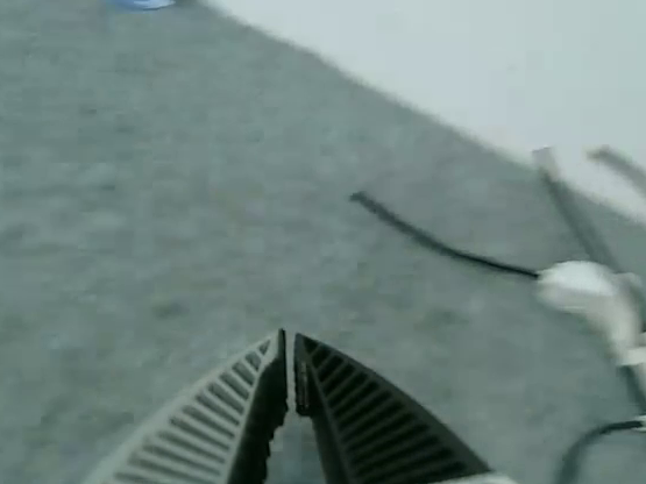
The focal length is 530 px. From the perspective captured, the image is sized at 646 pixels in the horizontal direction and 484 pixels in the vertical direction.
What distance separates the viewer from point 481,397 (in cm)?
20.8

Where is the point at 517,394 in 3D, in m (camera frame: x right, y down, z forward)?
(0.080, 0.063, 0.216)

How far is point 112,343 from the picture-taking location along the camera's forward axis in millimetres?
166

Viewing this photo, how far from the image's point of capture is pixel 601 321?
25.5cm

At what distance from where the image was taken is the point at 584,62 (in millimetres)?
357

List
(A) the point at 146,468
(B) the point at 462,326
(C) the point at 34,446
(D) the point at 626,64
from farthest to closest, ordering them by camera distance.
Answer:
(D) the point at 626,64
(B) the point at 462,326
(C) the point at 34,446
(A) the point at 146,468

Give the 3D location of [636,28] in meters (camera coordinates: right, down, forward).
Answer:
(0.220, -0.150, 0.372)

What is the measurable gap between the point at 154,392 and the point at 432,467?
0.109 metres

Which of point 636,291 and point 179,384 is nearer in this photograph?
point 179,384

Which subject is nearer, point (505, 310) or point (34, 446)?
point (34, 446)

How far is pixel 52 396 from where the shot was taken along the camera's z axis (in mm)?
152

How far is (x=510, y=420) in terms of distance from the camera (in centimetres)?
20.9

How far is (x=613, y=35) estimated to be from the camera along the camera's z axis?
380mm

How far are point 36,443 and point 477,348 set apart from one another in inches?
6.30

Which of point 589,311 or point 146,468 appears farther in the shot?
point 589,311

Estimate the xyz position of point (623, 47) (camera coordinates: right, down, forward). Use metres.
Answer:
(0.217, -0.141, 0.382)

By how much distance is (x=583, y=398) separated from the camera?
23.0 centimetres

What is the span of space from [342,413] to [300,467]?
0.085 metres

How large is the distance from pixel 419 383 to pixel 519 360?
5.3 cm

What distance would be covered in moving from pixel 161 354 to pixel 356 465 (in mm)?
105

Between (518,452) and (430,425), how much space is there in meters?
0.142

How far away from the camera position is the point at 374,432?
0.087 m

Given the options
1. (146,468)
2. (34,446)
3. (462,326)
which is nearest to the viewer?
(146,468)
